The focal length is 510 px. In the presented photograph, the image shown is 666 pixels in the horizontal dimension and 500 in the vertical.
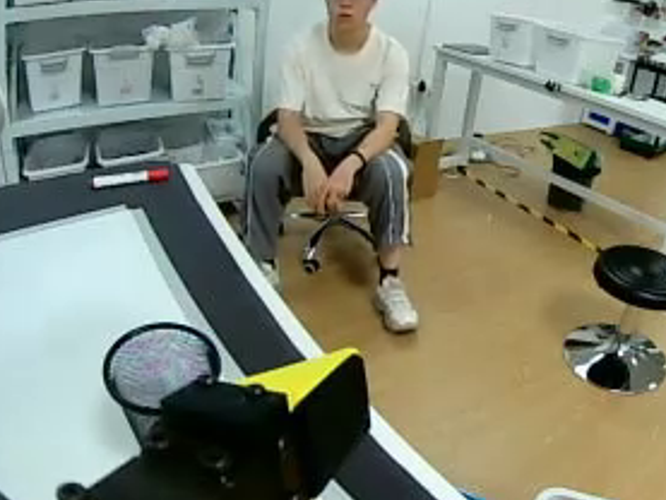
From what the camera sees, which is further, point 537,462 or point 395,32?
point 395,32

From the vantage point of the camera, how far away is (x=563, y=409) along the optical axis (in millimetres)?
1383

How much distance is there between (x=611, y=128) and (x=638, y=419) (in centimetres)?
339.6

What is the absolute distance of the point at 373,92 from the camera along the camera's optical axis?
1.68m

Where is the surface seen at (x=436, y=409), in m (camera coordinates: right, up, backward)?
(0.279, -0.480, -1.450)

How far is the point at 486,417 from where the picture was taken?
1.40 m

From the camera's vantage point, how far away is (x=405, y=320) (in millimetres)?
1713

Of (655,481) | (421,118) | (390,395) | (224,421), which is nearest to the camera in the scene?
(224,421)

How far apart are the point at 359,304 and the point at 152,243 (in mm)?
1328

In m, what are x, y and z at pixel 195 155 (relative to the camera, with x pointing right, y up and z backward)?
(-0.639, 0.390, -2.216)

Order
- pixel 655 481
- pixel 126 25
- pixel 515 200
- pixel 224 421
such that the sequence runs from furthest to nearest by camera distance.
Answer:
pixel 515 200 > pixel 126 25 > pixel 655 481 > pixel 224 421

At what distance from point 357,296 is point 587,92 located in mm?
1285

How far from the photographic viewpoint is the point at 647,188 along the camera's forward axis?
285.5 cm

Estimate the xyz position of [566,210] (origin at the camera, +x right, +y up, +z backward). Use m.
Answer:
(1.298, 0.213, -2.614)

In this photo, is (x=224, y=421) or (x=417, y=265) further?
(x=417, y=265)

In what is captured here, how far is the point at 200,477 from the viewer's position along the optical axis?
6.6 cm

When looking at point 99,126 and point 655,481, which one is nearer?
point 655,481

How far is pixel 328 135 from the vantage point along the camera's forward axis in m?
1.80

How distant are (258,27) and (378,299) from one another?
1145 mm

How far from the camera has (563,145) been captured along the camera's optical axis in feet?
8.30

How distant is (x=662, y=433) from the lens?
1.23m

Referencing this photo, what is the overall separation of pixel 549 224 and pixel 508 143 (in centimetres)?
130.2

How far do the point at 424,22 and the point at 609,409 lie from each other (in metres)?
2.58
